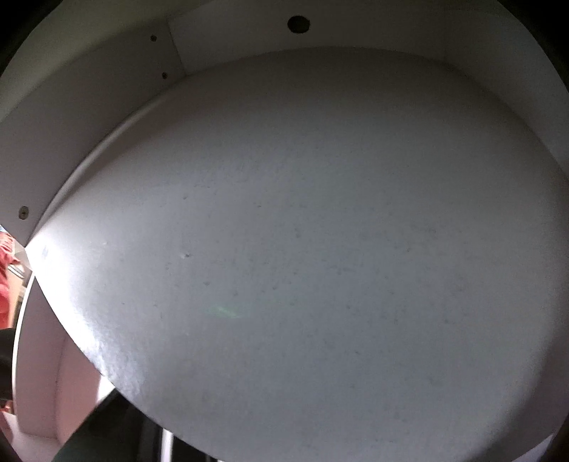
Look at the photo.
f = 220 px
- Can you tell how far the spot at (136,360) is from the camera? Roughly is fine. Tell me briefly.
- 123 millimetres, roughly.
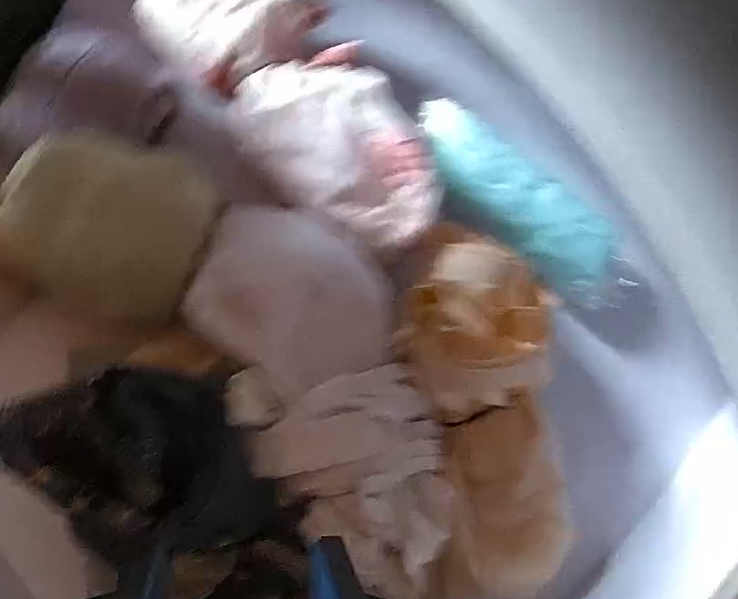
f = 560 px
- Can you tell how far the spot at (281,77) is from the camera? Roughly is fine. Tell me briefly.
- 223 millimetres, roughly.
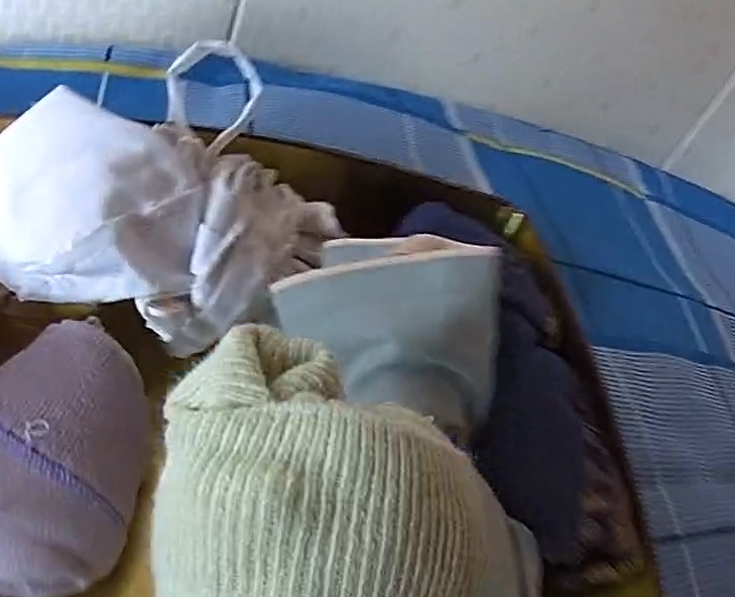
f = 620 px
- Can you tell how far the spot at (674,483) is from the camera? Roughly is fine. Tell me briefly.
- 264 millimetres, roughly.
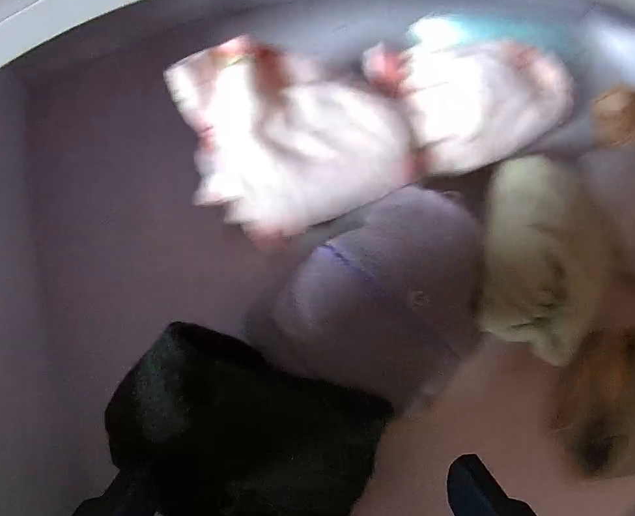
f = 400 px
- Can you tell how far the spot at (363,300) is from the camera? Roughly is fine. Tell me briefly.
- 146 millimetres, roughly.
